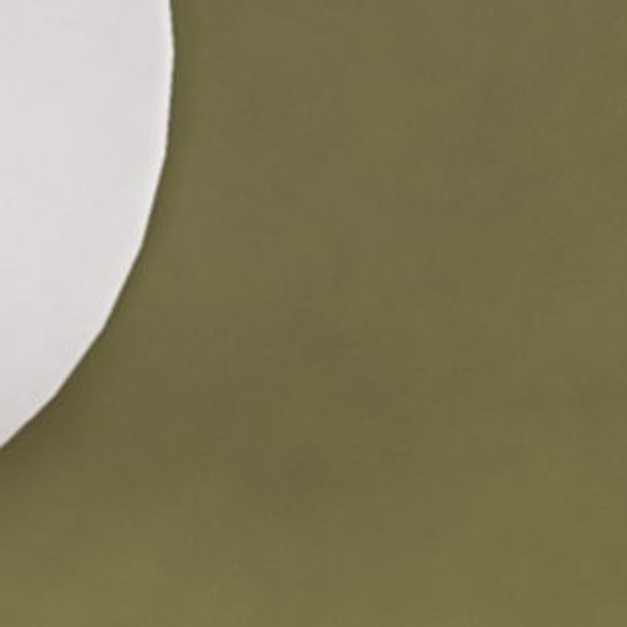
[request] Side offset from my fingertips to pixel <385, 134>?
[reply] It's 0.7 inches to the right.
[request] find the forward offset of pixel <385, 134> from the fingertips along the tool axis
[reply] About 2.4 inches along the axis.
[request] aim check on pixel <517, 132>, tolerance 1 inch
[reply] No
[request] Please report the distance between the lens and pixel <517, 132>.
[reply] Maybe 6.0 inches.
